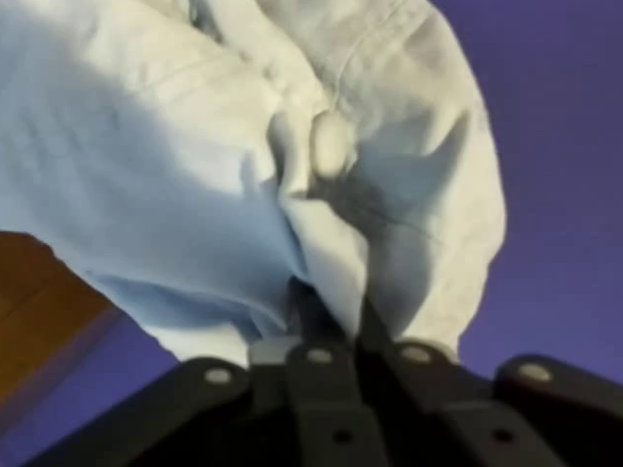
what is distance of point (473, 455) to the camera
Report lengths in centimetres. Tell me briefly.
Relative to the camera, point (473, 455) sits at a depth of 9.8 centimetres.

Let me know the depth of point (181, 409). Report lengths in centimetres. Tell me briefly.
The estimated depth of point (181, 409) from the camera is 10.8 centimetres.

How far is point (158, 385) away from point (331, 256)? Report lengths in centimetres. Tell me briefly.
The distance of point (158, 385) from point (331, 256) is about 5.3 centimetres.

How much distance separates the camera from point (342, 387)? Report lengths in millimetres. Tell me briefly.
Along the camera's viewing axis, point (342, 387) is 120 millimetres out.

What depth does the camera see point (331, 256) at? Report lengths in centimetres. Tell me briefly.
In camera coordinates, point (331, 256) has a depth of 15.5 centimetres.

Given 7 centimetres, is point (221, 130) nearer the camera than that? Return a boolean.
false

